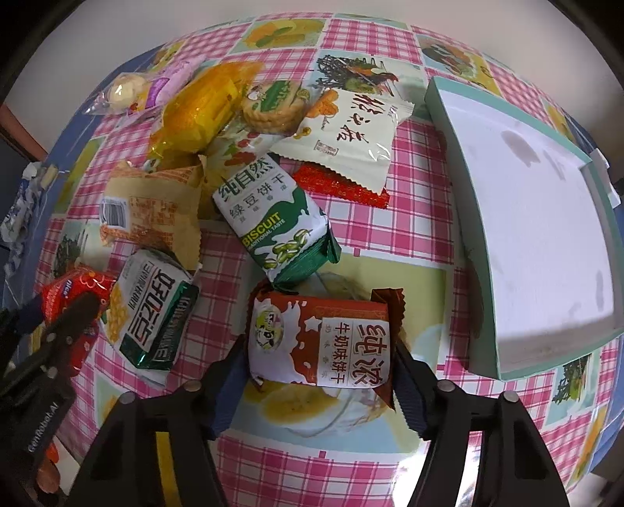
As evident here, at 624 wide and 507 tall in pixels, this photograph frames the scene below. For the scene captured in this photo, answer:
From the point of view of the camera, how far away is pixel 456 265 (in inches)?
5.14

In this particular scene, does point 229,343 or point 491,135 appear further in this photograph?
point 491,135

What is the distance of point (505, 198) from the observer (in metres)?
0.14

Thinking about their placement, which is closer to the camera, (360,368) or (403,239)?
(360,368)

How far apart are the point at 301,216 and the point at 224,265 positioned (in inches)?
2.26

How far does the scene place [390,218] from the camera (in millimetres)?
138

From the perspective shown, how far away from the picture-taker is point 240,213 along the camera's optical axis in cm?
11.3

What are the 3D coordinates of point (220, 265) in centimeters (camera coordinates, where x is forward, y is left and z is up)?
(13.5, 5.7, 0.6)

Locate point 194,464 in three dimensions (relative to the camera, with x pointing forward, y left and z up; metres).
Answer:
(0.040, 0.031, -0.048)

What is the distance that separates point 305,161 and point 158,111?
19.2 cm

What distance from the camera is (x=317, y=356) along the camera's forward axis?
0.10 m

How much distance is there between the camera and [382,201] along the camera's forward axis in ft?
0.45

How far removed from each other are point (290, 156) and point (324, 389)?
0.13 meters

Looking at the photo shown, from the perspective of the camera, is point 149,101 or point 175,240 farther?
point 149,101

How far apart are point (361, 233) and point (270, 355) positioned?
8.4cm

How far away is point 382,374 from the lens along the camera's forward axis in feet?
0.31

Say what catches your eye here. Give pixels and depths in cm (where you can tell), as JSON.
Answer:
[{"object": "corn snack packet", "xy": [152, 312], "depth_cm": 10.3}, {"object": "red packet", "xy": [74, 285]}, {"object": "green biscuit packet", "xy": [273, 218], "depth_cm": 11.1}, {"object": "white floor", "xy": [546, 218]}, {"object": "brown milk-biscuit packet", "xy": [324, 343], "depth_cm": 9.8}, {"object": "tan packet", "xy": [152, 211], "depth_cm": 10.5}]

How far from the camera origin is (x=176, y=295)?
4.14 inches
